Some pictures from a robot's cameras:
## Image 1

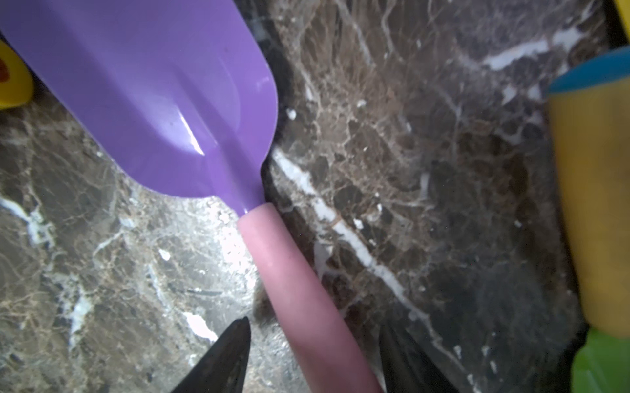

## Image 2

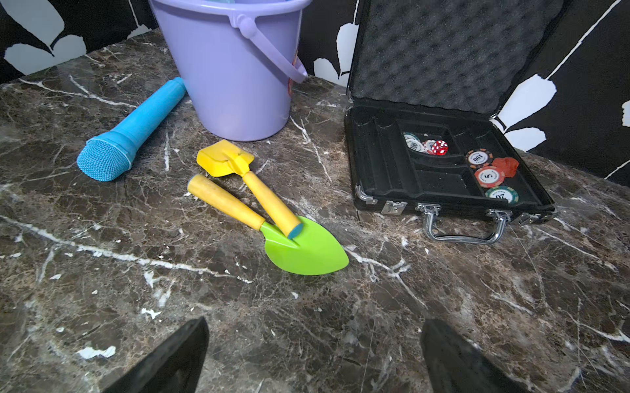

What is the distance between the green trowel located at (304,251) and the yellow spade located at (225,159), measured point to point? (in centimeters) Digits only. 15.9
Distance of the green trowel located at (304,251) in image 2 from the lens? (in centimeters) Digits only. 26.7
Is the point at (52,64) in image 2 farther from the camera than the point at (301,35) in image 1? yes
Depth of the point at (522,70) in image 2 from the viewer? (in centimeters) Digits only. 38.5
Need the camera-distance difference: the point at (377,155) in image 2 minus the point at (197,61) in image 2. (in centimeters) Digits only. 9.9
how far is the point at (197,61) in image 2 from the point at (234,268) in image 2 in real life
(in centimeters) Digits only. 23.7
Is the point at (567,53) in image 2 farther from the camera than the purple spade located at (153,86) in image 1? yes
